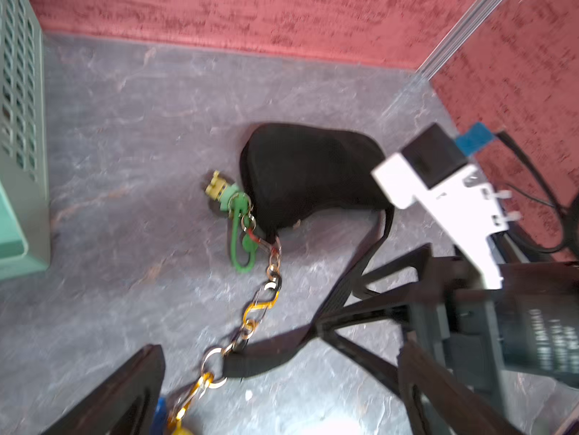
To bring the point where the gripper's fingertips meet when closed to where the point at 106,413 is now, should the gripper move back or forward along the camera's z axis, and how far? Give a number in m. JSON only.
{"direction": "back", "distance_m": 0.031}

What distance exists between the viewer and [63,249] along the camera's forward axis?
0.801 ft

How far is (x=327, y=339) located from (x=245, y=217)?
0.594ft

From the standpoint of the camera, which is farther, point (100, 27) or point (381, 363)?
point (100, 27)

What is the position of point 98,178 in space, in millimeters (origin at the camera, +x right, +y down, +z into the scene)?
(-230, -44, 282)

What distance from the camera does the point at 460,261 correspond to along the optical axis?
15.7cm

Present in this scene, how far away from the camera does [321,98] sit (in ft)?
1.608

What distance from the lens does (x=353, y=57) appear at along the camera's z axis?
601mm

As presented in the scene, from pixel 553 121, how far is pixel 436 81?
11.40 inches

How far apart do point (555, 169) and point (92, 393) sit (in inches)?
31.26

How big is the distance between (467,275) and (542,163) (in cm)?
63.1

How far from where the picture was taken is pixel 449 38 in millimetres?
650

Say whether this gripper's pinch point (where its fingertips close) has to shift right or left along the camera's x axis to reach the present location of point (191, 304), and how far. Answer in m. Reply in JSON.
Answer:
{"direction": "left", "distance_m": 0.107}

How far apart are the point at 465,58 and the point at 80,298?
0.910 metres

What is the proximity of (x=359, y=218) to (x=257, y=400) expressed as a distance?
280 mm

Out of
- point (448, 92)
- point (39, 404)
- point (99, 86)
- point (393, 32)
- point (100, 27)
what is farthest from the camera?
point (448, 92)

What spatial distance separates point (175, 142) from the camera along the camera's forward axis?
33.8 centimetres

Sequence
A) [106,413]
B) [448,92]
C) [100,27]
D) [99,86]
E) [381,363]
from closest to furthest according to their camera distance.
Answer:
[106,413] → [381,363] → [99,86] → [100,27] → [448,92]

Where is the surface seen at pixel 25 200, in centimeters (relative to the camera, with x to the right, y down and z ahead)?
(-23.8, -1.4, 20.9)

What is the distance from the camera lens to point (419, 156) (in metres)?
0.152

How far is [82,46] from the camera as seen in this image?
339 millimetres

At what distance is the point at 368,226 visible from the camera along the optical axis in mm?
411

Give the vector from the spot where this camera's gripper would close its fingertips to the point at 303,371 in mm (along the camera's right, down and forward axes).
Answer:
(19, 118, 192)

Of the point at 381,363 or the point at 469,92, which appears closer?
the point at 381,363

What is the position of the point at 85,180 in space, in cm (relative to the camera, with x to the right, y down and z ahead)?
(-24.0, -4.0, 27.6)

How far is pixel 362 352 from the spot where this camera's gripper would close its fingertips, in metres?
0.092

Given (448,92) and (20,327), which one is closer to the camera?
(20,327)
